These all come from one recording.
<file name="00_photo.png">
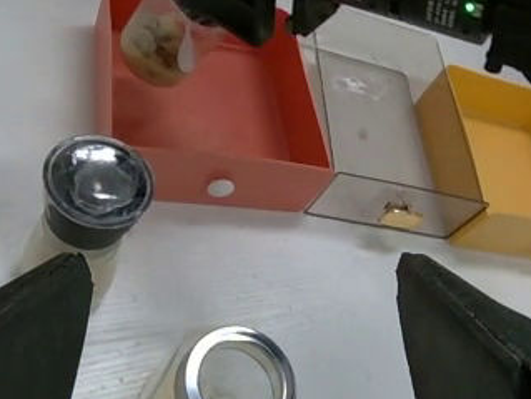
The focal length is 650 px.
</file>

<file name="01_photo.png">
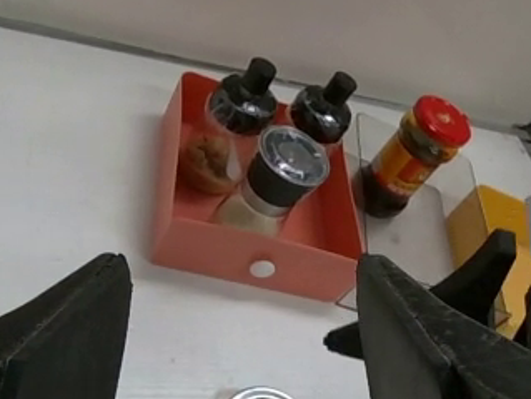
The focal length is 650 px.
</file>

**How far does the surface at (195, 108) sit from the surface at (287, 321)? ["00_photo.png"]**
Estimated: 211 millimeters.

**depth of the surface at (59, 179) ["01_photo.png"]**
Depth: 564 millimeters.

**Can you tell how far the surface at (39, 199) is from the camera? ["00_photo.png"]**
Roughly 481 millimeters.

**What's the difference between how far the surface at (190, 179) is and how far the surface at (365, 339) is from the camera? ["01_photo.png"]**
Something like 482 millimeters.

